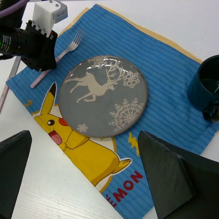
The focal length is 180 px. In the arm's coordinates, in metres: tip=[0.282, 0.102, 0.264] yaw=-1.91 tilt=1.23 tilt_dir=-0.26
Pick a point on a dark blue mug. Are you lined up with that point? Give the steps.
Dark blue mug: at (212, 86)
Spot straight below the gripper: (113, 160)
Error right in the image ≈ 0.222 m
Error up in the image ≈ 0.147 m
Image right, in the arm's axes = (cos(yaw), sin(yaw)) = (cos(-1.91), sin(-1.91)) = (-0.333, -0.943)
Image up, in the arm's axes = (-sin(yaw), cos(yaw)) = (0.943, -0.333)
Move = error right × image right + error up × image up = 0.222 × (-0.333, -0.943) + 0.147 × (0.943, -0.333) = (0.065, -0.258) m
Goal = tip + move = (0.282, 0.102) + (0.065, -0.258) = (0.347, -0.156) m
Length of the move = √(0.065² + (-0.258)²) = 0.266 m
Lined up (within 0.02 m)? 0.266 ≥ 0.02, so no
